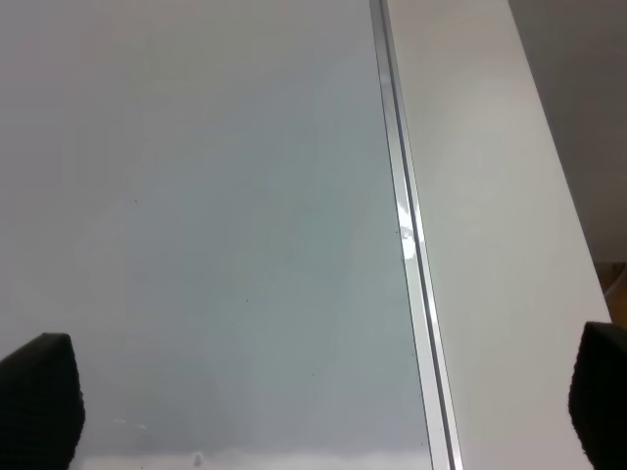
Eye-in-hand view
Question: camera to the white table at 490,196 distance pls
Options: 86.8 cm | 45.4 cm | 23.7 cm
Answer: 45.4 cm

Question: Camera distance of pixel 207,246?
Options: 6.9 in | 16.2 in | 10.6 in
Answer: 16.2 in

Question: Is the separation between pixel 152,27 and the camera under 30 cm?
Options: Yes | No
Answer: No

